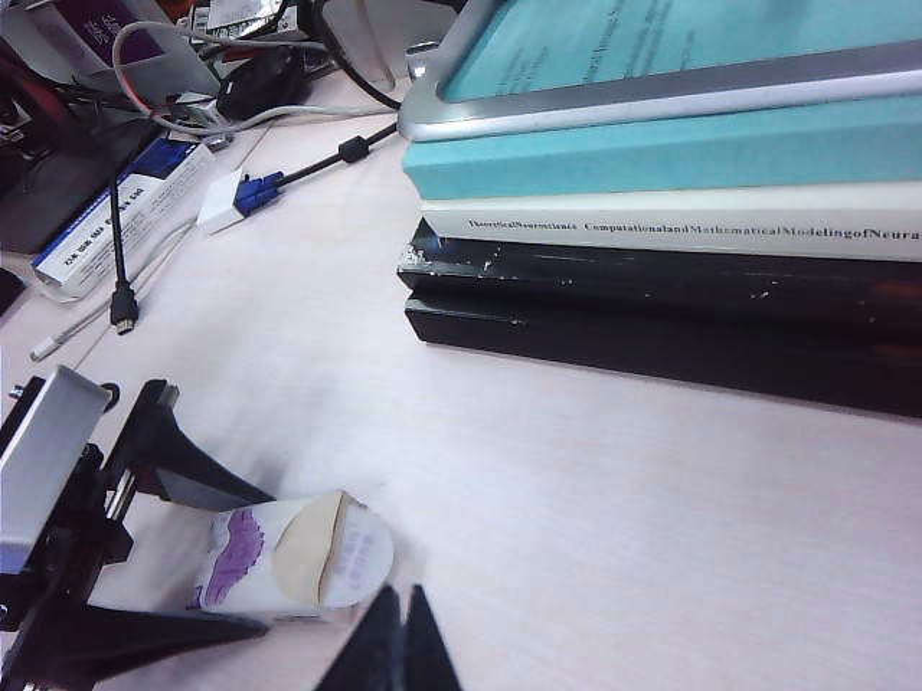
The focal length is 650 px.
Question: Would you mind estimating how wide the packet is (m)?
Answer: 0.051 meters

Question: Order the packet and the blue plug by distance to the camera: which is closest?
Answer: The packet

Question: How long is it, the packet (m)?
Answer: 0.090 meters

